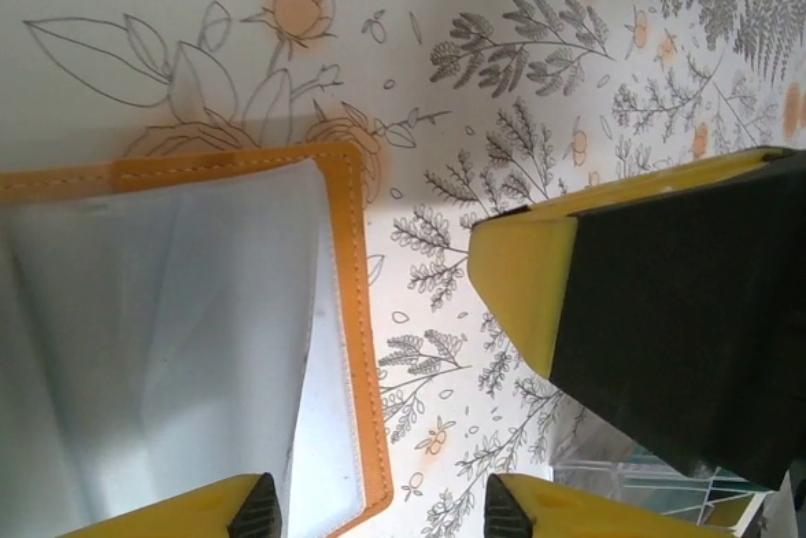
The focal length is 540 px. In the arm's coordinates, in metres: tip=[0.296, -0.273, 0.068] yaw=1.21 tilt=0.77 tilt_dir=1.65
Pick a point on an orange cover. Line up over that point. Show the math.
Orange cover: at (337, 161)
Spot straight below the gripper: (251, 425)
Offset right in the picture ≈ 0.029 m
Offset up in the picture ≈ 0.064 m
Picture right, in the arm's axes = (cos(yaw), sin(yaw)) = (cos(1.21), sin(1.21)) = (0.353, 0.936)
Picture up, in the arm's axes = (-sin(yaw), cos(yaw)) = (-0.936, 0.353)
Move = offset right × picture right + offset up × picture up = 0.029 × (0.353, 0.936) + 0.064 × (-0.936, 0.353) = (-0.050, 0.050) m
Target = tip + move = (0.296, -0.273) + (-0.050, 0.050) = (0.246, -0.223) m
Length of the move = √((-0.050)² + 0.050²) = 0.071 m
Lined up to begin with (within 0.02 m)? 0.071 ≥ 0.02, so no
